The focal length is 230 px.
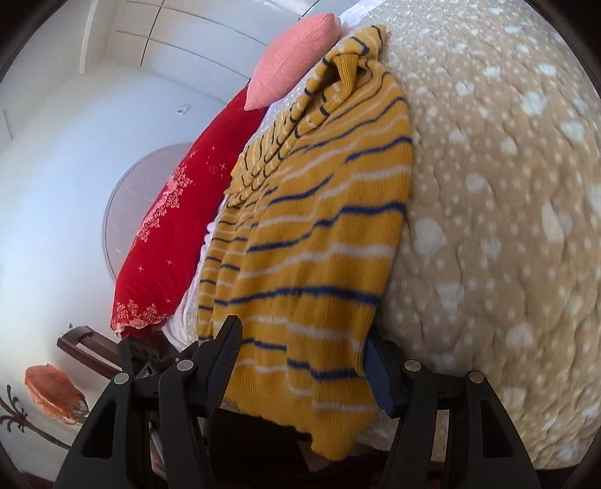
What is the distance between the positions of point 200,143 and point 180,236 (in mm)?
342

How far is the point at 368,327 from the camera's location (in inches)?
3.91

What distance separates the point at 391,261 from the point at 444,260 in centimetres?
2.6

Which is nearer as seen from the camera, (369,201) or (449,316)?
(449,316)

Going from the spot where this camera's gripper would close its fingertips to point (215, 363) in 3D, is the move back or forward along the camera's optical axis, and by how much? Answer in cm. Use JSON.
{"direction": "back", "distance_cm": 4.9}

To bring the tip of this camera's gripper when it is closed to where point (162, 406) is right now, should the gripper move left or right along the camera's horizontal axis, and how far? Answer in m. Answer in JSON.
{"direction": "left", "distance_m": 0.042}

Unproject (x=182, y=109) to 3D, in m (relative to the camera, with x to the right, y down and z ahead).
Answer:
(-1.106, -1.438, 1.687)

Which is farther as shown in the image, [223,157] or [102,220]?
[102,220]

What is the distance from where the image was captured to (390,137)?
0.116 meters

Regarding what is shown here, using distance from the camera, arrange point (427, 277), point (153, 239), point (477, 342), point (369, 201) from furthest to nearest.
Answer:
point (153, 239)
point (369, 201)
point (427, 277)
point (477, 342)

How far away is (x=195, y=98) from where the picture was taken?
5.906 ft

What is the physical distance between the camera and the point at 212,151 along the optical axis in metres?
0.678

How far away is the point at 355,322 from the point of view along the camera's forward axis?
4.10 inches

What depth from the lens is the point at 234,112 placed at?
802 millimetres

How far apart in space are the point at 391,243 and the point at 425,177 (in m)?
0.040

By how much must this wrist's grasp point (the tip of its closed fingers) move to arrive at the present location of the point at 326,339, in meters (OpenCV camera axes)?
(0.014, 0.003, -0.023)

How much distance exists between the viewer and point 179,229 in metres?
0.616

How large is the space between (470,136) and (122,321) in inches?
33.58

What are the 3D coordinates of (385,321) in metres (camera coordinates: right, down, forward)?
(0.043, 0.031, 0.104)

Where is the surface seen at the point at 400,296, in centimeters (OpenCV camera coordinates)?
(4.9, 1.8, 9.9)

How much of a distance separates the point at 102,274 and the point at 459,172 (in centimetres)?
177.7

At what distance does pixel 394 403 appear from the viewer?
62 millimetres

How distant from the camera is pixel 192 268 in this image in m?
0.669

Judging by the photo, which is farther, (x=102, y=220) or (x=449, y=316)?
(x=102, y=220)

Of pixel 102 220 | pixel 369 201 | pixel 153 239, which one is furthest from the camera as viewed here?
pixel 102 220

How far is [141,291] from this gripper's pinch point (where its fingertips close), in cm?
65.3

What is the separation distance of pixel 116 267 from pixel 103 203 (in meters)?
0.484
